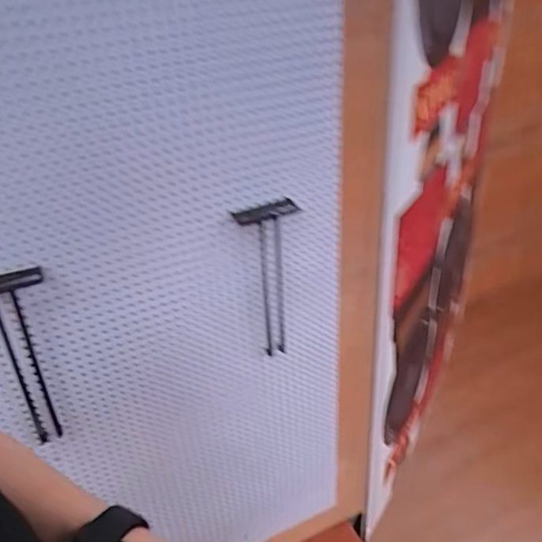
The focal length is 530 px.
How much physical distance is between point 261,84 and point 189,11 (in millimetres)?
136

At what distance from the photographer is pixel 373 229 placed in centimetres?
92.9

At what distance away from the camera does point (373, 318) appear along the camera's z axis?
3.604 feet

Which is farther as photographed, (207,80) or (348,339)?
(348,339)

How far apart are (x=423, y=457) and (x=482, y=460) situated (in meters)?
0.219

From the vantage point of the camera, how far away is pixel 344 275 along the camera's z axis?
100.2cm

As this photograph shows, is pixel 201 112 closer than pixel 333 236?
Yes

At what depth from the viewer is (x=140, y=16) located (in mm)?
647

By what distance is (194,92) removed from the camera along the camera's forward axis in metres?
0.703

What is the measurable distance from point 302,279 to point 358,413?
53.4 centimetres

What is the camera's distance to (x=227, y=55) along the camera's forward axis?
28.70 inches

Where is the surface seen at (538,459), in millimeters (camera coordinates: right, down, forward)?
(931, 656, 1834)

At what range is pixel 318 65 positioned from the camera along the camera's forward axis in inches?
29.94

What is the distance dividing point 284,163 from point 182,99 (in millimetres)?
194

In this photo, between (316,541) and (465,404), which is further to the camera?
(465,404)

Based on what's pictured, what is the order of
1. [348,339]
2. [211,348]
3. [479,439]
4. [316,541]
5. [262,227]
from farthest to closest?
[479,439] → [316,541] → [348,339] → [211,348] → [262,227]

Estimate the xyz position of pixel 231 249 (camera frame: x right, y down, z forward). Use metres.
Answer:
(-0.063, -0.035, 0.849)

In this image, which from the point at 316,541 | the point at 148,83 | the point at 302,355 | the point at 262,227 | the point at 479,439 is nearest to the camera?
the point at 148,83

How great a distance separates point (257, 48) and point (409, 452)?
140.5 cm

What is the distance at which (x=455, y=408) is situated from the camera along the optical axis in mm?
1971

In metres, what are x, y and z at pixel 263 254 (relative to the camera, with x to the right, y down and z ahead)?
(-0.012, -0.027, 0.877)

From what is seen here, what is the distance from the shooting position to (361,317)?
3.555 ft

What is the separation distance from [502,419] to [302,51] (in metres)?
1.746
